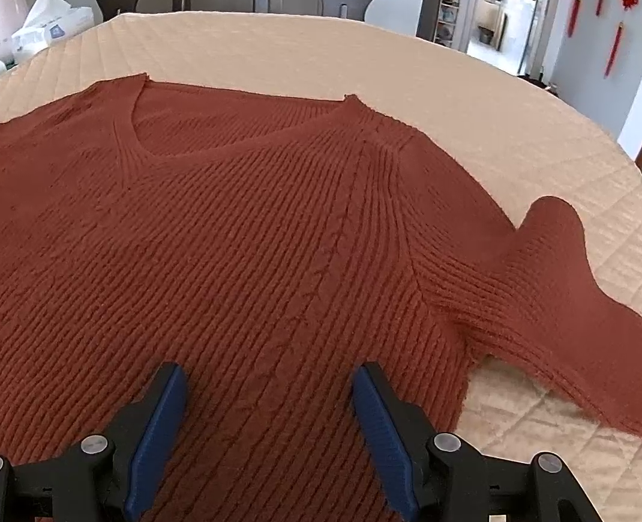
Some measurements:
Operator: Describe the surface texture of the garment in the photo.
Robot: It has a ribbed knit texture with raised lines running along it.
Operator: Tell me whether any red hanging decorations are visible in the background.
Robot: Yes, at the top right.
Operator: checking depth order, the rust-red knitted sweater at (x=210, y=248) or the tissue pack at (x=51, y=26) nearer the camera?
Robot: The rust-red knitted sweater.
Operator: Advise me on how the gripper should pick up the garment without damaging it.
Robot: Pinch a fold of the fabric gently and lift slowly so the knit does not stretch or snag.
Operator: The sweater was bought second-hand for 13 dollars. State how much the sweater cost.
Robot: 13 dollars
